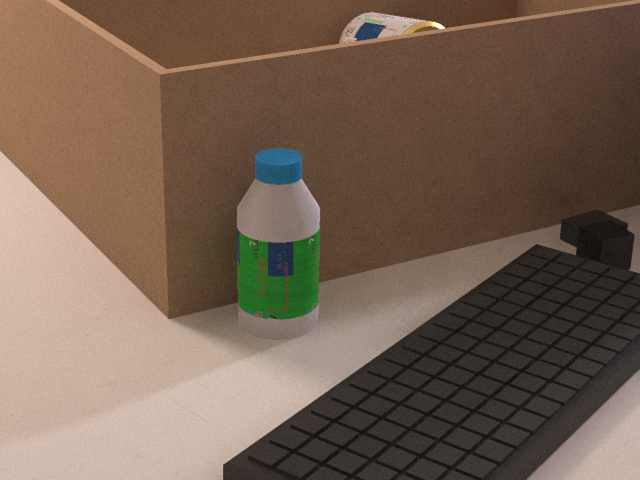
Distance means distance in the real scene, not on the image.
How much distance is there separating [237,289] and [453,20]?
603 millimetres

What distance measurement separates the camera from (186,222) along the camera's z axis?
86.0 centimetres

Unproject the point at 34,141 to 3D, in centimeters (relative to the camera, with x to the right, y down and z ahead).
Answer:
(-23.1, -8.0, 106.9)

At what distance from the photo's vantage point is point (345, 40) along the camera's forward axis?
51.32 inches

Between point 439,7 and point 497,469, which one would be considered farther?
point 439,7

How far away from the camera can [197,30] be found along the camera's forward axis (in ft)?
4.112

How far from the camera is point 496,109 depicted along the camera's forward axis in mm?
959

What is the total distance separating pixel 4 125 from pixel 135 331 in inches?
13.75

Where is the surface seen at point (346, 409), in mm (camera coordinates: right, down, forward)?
(15, 96, 748)

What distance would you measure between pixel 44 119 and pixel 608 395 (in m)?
0.496

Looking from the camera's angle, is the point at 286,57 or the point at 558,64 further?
the point at 558,64

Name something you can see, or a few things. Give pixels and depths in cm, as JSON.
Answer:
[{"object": "keyboard", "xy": [471, 383], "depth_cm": 77.7}, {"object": "bottle", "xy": [278, 250], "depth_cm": 83.1}]

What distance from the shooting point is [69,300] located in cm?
90.4

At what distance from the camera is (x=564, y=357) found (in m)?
0.807

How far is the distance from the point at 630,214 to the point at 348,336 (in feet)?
1.022

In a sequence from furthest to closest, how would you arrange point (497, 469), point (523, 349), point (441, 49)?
point (441, 49)
point (523, 349)
point (497, 469)

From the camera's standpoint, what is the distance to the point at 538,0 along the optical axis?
1406mm

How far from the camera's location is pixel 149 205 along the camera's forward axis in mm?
870
